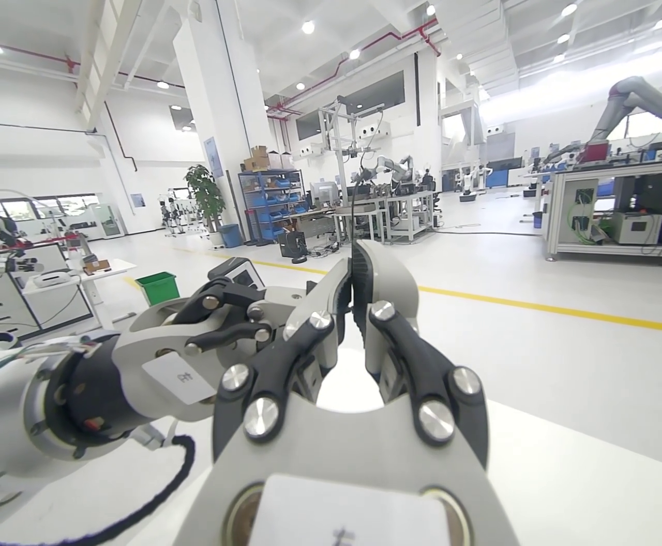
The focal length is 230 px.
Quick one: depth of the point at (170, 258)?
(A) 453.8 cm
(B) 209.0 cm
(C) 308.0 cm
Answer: (A)
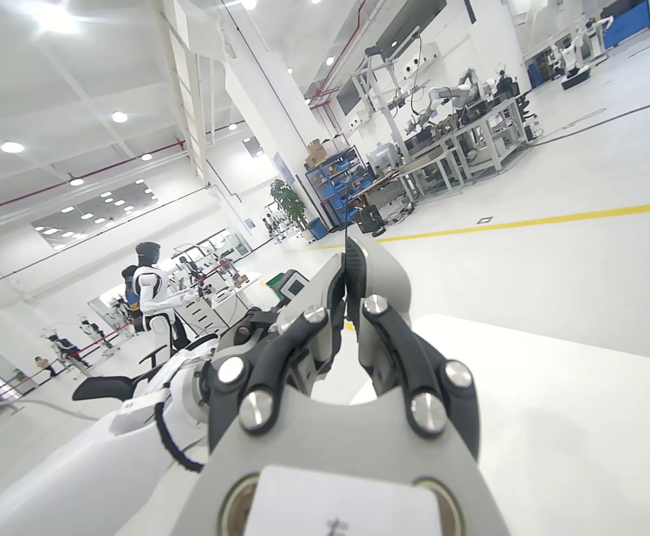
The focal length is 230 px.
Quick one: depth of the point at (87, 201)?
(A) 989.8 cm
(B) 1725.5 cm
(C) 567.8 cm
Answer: (C)
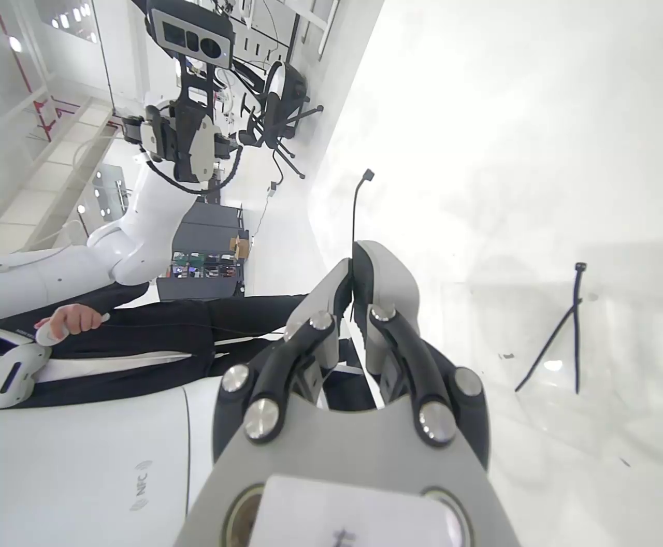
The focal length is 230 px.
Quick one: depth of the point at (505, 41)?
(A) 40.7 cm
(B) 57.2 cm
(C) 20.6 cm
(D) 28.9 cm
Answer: (C)
